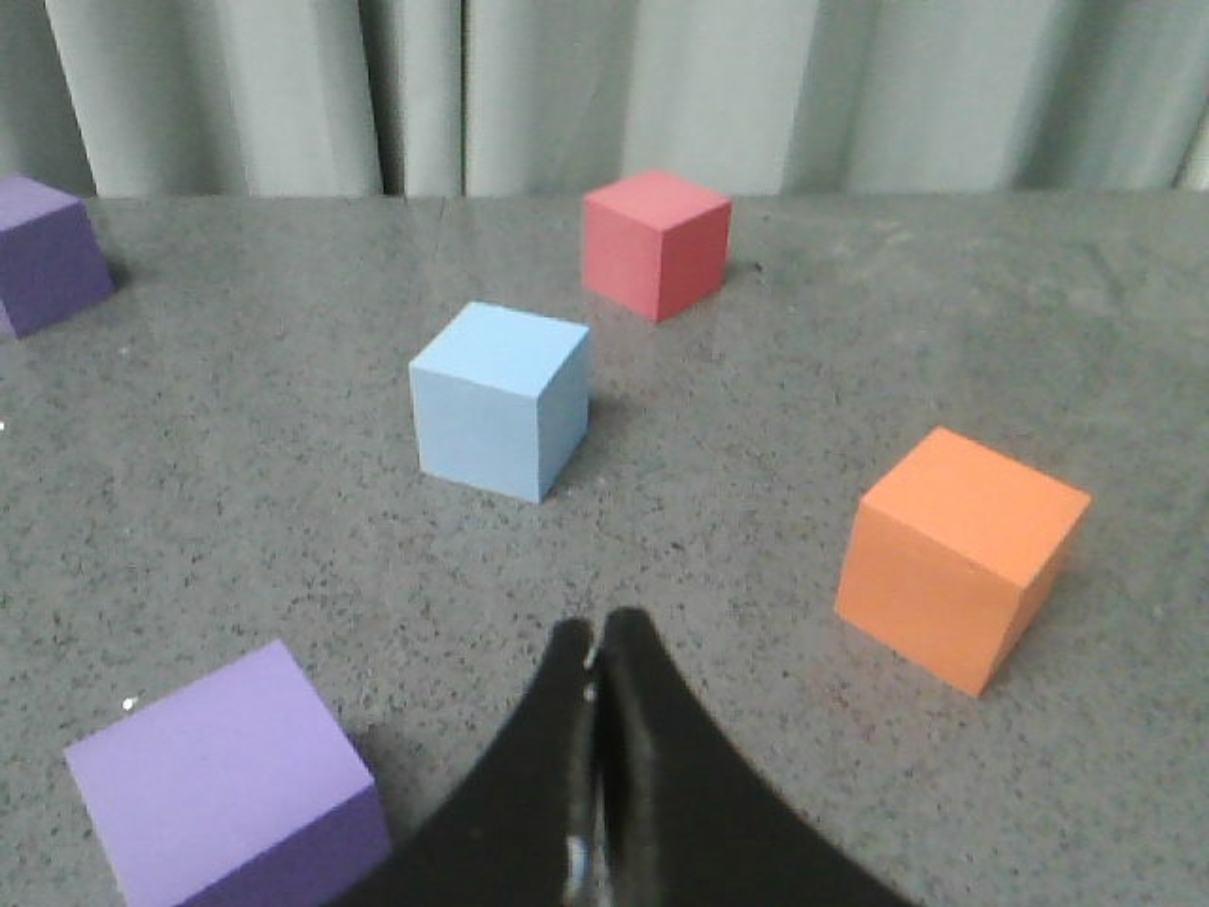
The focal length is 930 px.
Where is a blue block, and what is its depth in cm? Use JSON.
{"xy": [501, 376], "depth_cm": 38.7}
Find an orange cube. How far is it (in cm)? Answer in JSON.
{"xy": [964, 533], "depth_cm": 31.8}
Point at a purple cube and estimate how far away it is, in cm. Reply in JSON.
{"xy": [229, 794], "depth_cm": 24.1}
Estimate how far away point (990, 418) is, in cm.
47.0
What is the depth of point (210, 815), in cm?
23.6
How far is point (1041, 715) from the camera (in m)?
0.333
